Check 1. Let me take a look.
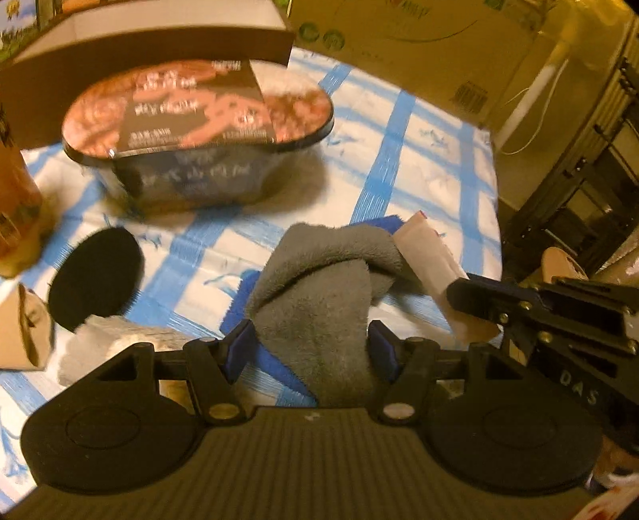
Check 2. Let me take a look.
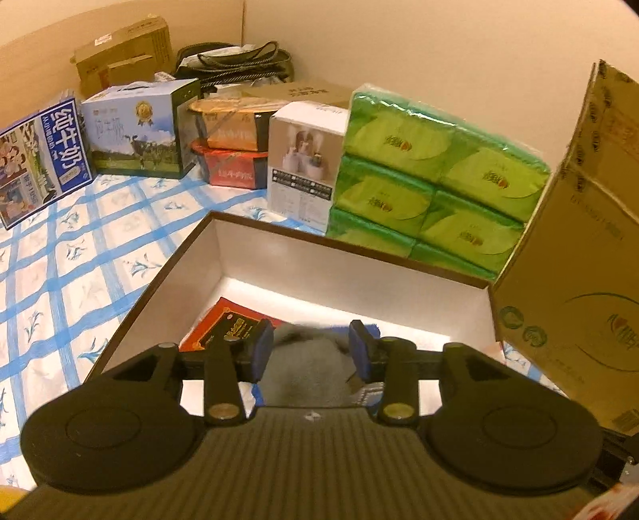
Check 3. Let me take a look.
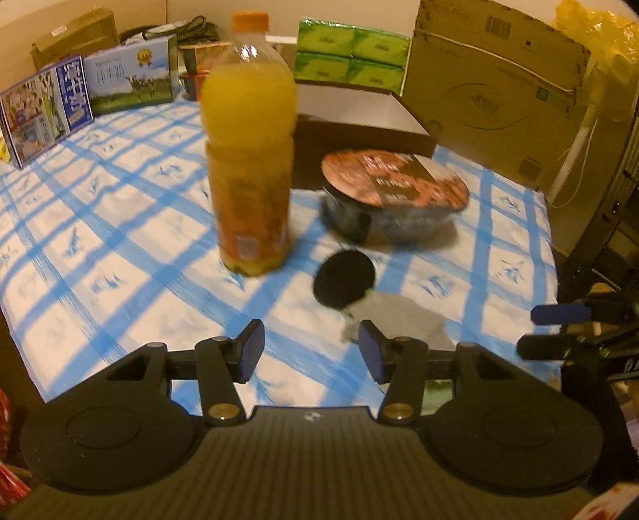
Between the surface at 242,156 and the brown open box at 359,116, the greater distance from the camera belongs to the brown open box at 359,116.
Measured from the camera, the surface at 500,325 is 31.8 cm away.
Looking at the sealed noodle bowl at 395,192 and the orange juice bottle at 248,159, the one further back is the sealed noodle bowl.
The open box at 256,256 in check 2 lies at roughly 36.4 cm from the camera.
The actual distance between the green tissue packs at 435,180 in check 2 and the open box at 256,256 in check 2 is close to 24.1 cm.
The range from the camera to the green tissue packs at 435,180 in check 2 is 33.7 cm.
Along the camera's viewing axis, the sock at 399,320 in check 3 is 26.8 cm out.
